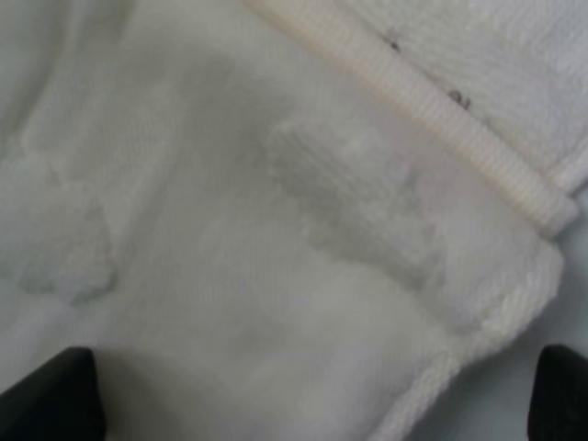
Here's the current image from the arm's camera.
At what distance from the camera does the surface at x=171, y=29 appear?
110 millimetres

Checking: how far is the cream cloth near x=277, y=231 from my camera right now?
118 millimetres

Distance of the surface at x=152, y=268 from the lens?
123 millimetres

